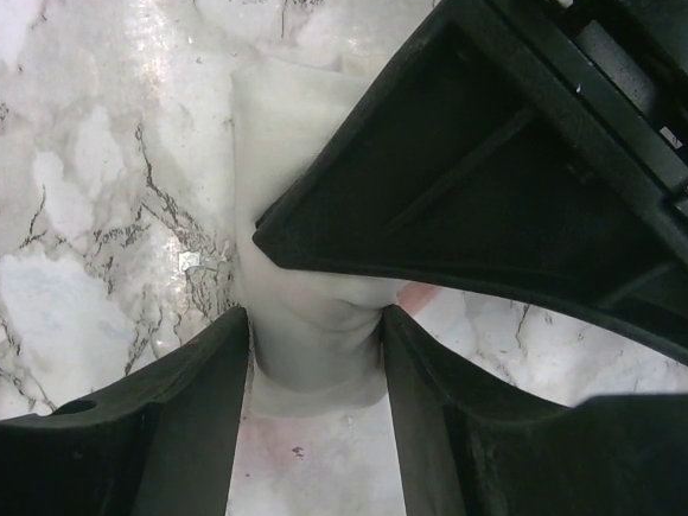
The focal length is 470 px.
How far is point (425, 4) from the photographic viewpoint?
14.2 cm

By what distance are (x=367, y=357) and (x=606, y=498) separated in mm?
122

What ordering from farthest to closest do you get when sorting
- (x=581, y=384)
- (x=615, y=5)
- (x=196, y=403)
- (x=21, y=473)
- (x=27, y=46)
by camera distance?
(x=581, y=384), (x=27, y=46), (x=196, y=403), (x=615, y=5), (x=21, y=473)

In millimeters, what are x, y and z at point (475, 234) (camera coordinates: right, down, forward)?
(28, -5, 101)

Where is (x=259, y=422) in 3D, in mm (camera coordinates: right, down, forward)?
(-31, 60, 169)

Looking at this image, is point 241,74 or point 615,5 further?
point 241,74

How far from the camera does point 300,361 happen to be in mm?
149

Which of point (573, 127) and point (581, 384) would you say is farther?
point (581, 384)

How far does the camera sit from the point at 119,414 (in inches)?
2.59

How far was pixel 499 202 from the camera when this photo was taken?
9.5cm

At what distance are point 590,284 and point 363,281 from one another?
5.8 cm

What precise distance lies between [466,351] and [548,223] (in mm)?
88

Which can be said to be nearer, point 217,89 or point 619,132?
point 619,132

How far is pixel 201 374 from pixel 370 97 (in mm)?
65

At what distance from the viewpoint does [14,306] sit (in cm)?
15.0

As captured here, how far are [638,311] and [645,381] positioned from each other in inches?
4.49

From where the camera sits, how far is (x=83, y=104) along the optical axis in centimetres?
13.9

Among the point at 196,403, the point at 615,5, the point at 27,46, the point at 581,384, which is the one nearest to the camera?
the point at 615,5

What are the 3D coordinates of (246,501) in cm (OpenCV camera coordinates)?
(-3.7, 9.3, 17.6)

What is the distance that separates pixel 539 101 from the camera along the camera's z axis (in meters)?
0.076

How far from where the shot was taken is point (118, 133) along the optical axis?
0.464 ft

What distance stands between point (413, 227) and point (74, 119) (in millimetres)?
110

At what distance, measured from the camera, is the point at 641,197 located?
0.077m
